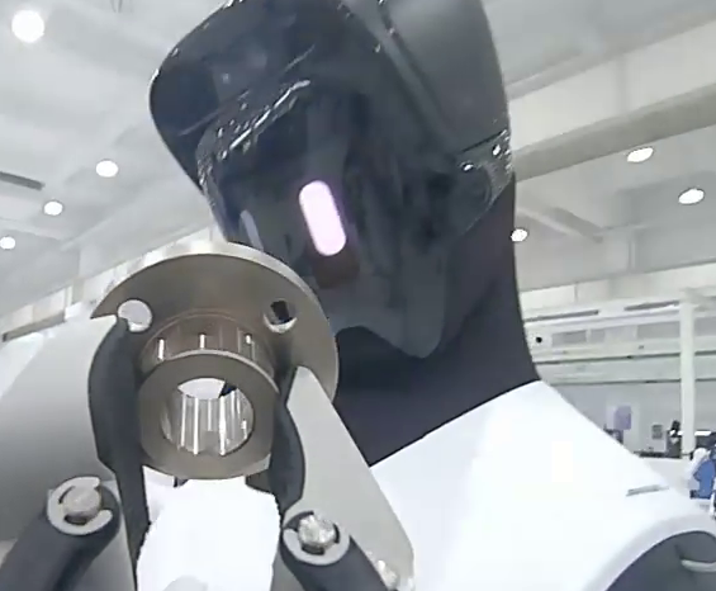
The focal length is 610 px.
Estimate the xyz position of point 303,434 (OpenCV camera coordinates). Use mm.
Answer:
(-9, 25, 109)

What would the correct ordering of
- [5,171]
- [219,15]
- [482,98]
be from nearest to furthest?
[219,15] → [482,98] → [5,171]

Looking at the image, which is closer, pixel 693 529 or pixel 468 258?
pixel 693 529

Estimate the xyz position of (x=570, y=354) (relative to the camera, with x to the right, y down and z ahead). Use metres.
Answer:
(2.609, 0.767, 8.399)

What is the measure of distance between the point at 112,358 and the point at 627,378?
8.528 m

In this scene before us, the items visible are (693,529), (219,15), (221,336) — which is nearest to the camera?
(221,336)

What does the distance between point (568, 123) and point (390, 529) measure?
6738 mm

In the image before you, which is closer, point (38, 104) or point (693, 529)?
point (693, 529)

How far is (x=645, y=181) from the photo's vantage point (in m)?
7.125

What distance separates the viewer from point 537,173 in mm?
7058

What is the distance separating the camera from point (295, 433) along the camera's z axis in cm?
11.0

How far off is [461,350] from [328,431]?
248 millimetres

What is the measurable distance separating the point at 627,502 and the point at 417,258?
14.4 centimetres

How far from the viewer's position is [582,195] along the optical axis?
7.553 metres

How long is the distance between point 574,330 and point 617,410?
3.690ft

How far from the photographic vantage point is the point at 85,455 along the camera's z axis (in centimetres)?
9.1

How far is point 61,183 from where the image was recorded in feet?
23.409

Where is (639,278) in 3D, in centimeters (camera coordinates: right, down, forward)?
(319.1, -15.8, 805.1)

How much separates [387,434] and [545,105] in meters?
6.749

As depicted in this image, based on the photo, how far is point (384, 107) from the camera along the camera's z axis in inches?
11.95

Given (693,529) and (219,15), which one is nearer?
(693,529)

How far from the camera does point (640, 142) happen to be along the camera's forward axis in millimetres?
6459

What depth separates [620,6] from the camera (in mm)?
5986
